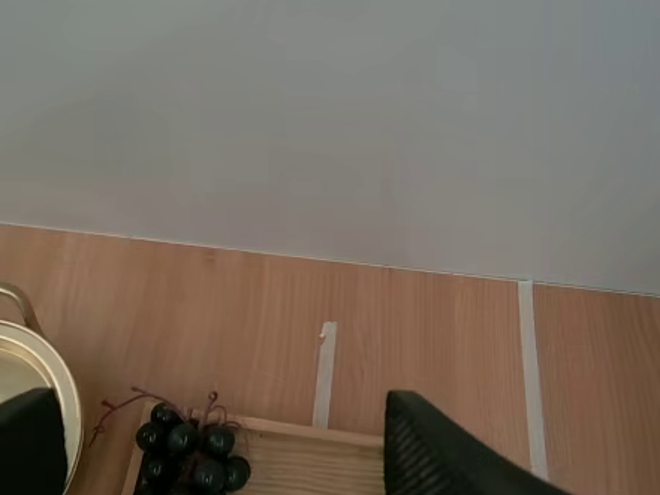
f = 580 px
Of the two, the spot at x=196, y=465 and the spot at x=487, y=368, which one is farther back? Answer: Comparing how far the spot at x=196, y=465 and the spot at x=487, y=368 are from the camera, the farther is the spot at x=487, y=368.
Can you tell if the spot at x=216, y=382 is more than 80 centimeters away from the camera? Answer yes or no. Answer: no
Which is nearer to the camera, would you say: the spot at x=346, y=30 or the spot at x=318, y=124? Answer: Of the spot at x=346, y=30 and the spot at x=318, y=124, the lower depth value goes to the spot at x=346, y=30.
